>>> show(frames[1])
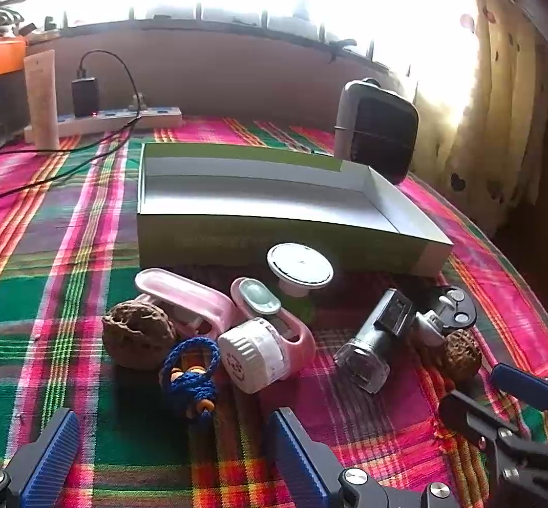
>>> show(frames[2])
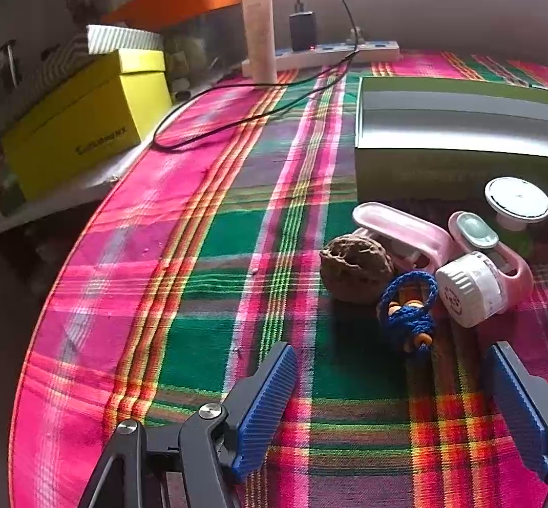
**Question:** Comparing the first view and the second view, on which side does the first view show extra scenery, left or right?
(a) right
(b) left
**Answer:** a

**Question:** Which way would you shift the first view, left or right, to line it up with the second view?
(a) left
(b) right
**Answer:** b

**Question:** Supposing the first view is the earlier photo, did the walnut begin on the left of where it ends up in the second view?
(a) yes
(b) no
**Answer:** a

